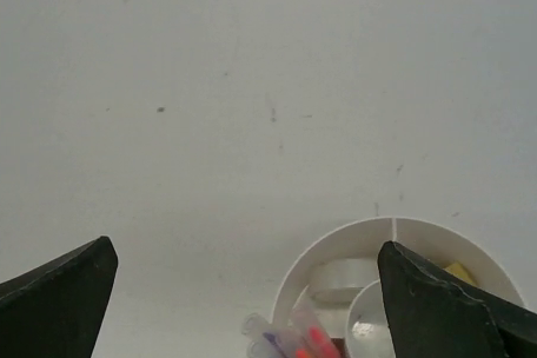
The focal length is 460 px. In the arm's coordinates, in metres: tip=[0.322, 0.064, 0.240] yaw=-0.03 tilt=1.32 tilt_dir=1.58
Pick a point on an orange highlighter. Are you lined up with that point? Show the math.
Orange highlighter: at (292, 345)
Spot straight below the gripper: (289, 323)
Error right in the picture ≈ 0.002 m
Error up in the picture ≈ -0.015 m
Picture right, in the arm's axes = (cos(yaw), sin(yaw)) = (cos(-0.03), sin(-0.03)) = (1.000, -0.030)
Picture up, in the arm's axes = (-sin(yaw), cos(yaw)) = (0.030, 1.000)
Move = error right * picture right + error up * picture up = 0.002 * (1.000, -0.030) + (-0.015) * (0.030, 1.000) = (0.002, -0.015) m
Goal = tip + move = (0.322, 0.064) + (0.002, -0.015) = (0.324, 0.049) m
Distance to move = sqrt(0.002^2 + (-0.015)^2) = 0.015 m
Lined up (within 0.02 m)? 0.015 < 0.02, so yes
